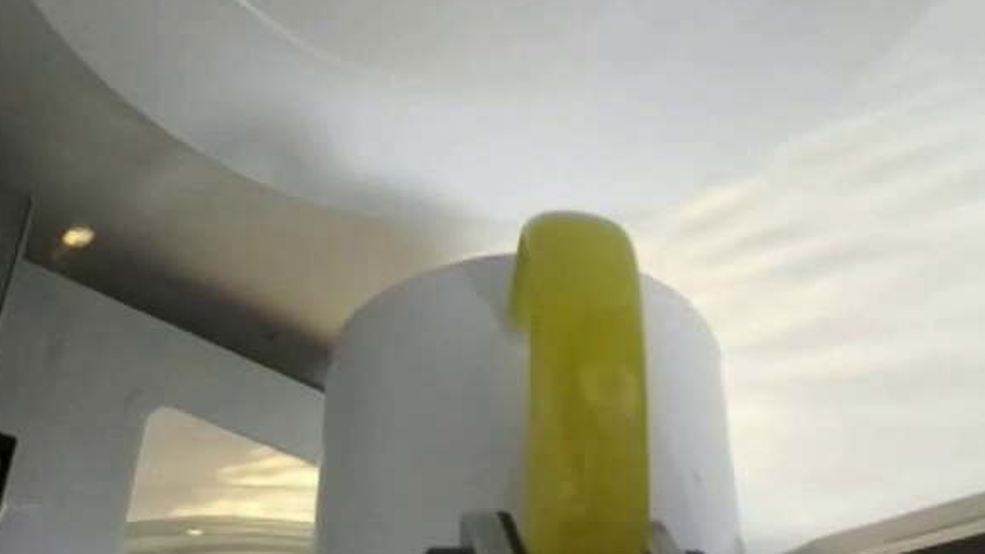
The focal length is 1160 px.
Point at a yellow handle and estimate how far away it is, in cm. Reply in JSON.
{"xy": [577, 273], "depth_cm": 16.9}
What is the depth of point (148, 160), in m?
0.312
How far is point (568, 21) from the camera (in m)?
0.252
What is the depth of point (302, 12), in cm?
25.4
